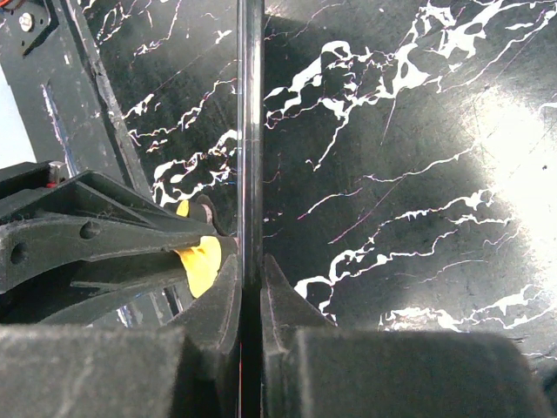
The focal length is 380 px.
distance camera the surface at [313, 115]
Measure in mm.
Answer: 278 mm
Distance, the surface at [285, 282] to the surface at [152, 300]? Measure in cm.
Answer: 30.1 cm
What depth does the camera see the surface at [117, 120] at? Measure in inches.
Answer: 14.4 in
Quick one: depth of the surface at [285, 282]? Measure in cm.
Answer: 11.0 cm
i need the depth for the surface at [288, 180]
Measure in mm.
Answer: 292 mm
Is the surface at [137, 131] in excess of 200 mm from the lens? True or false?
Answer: true
